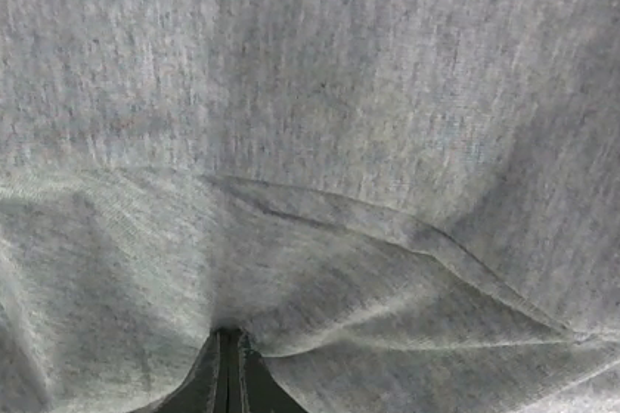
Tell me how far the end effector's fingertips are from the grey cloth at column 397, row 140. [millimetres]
67 mm away.

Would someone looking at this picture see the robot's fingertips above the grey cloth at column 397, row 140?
No.

